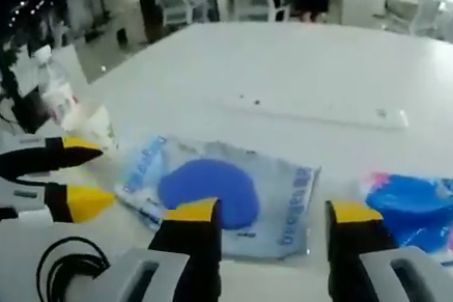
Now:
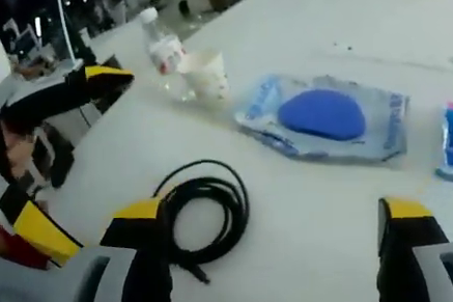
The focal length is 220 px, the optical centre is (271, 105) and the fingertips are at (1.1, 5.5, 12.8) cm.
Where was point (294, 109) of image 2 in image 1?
[176, 184]
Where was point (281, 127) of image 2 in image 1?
[160, 206]
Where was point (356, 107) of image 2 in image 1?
[250, 185]
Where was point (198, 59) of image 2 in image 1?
[84, 111]
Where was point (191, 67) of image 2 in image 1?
[76, 121]
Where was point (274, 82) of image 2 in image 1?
[158, 147]
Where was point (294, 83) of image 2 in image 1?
[182, 149]
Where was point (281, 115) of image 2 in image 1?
[161, 191]
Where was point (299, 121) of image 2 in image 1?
[179, 201]
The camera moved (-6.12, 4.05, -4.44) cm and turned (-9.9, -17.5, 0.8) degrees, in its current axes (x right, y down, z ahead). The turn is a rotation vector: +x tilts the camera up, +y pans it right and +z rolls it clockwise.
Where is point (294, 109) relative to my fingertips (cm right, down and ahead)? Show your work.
Same point in image 1: (176, 184)
Lens distortion: too large to triangulate
Estimated depth ≈ 28.2 cm
Right of the camera = (x - centre x) · depth / focal length = (294 - 271) · 28.2 / 220 = 2.9 cm
Down from the camera = (y - centre y) · depth / focal length = (109 - 105) · 28.2 / 220 = 0.5 cm
Offset = (right, down, depth) - fingertips = (2.9, 0.5, 28.2) - (1.1, 5.5, 12.8) = (1.8, -5.0, 15.4) cm
Between the fingers? no
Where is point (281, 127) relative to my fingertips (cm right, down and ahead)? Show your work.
Same point in image 1: (160, 206)
Lens distortion: too large to triangulate
Estimated depth ≈ 27.4 cm
Right of the camera = (x - centre x) · depth / focal length = (281 - 271) · 27.4 / 220 = 1.2 cm
Down from the camera = (y - centre y) · depth / focal length = (127 - 105) · 27.4 / 220 = 2.7 cm
Offset = (right, down, depth) - fingertips = (1.2, 2.7, 27.4) - (1.1, 5.5, 12.8) = (0.1, -2.8, 14.6) cm
Between the fingers? no
